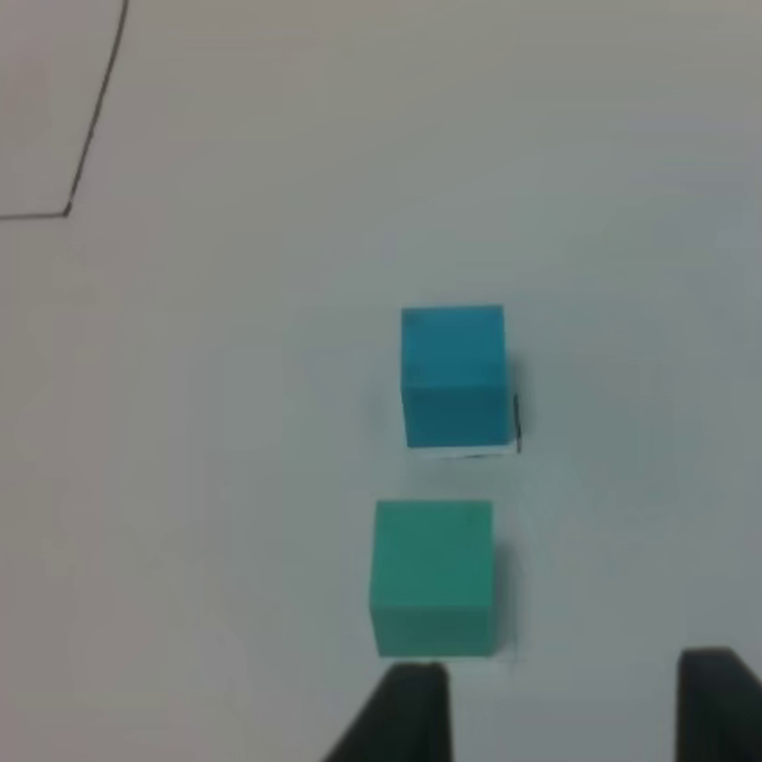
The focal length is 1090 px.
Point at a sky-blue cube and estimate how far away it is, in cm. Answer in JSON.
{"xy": [454, 373], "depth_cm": 41.0}
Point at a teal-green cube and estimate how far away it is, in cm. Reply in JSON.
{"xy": [433, 577], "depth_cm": 36.1}
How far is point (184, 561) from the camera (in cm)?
40.6
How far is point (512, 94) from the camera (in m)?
0.587
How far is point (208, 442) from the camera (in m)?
0.439
